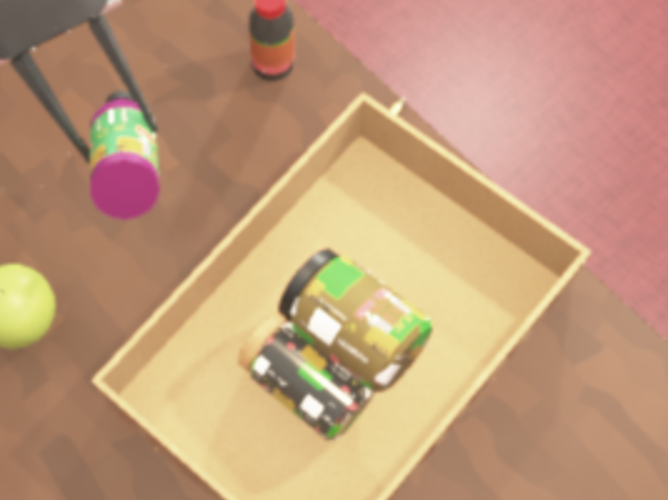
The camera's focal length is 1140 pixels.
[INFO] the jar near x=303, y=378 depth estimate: 39.6 inches
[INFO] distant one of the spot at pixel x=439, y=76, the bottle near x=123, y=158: The spot at pixel x=439, y=76
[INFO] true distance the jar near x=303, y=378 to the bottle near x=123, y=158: 9.9 inches
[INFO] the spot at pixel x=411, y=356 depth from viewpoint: 39.2 inches
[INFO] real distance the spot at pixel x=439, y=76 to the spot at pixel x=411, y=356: 49.4 inches
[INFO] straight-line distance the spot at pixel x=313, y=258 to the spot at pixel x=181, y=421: 8.1 inches
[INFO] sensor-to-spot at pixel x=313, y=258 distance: 39.1 inches
